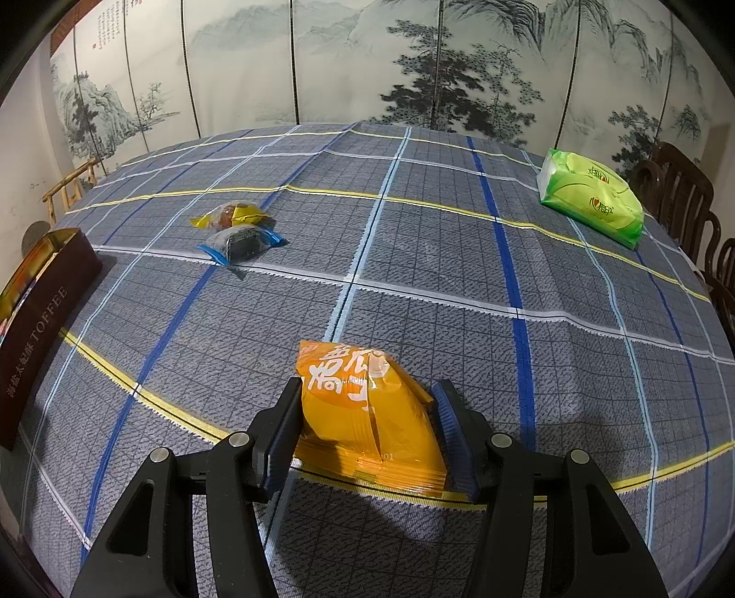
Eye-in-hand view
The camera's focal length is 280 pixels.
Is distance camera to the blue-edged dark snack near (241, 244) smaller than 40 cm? Yes
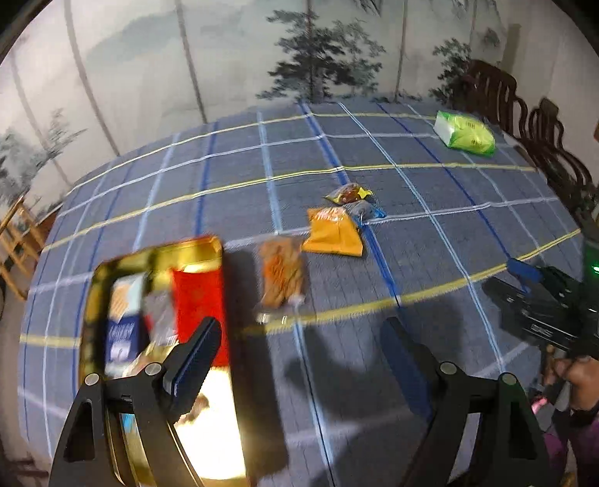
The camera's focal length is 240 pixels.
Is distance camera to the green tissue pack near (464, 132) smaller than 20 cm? No
